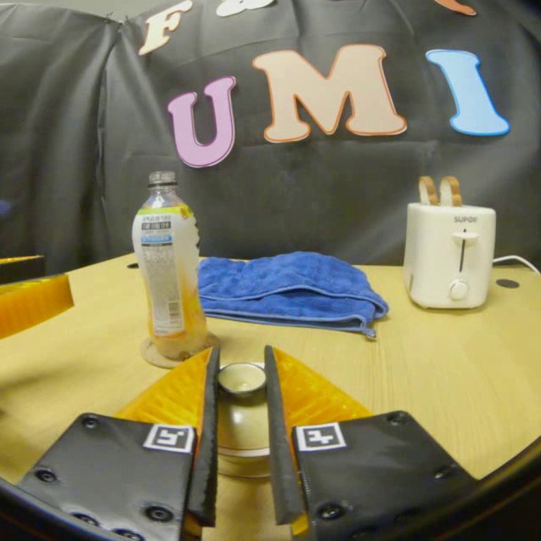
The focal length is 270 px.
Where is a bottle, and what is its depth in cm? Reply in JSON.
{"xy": [166, 228], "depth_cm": 22.5}
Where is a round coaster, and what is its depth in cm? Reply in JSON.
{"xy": [151, 355], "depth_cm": 26.2}
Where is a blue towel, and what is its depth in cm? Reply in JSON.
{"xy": [298, 289], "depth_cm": 37.4}
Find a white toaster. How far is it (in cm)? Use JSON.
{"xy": [449, 228], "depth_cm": 29.2}
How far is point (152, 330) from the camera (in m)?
0.248
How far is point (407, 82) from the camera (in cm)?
48.8
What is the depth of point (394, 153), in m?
0.556
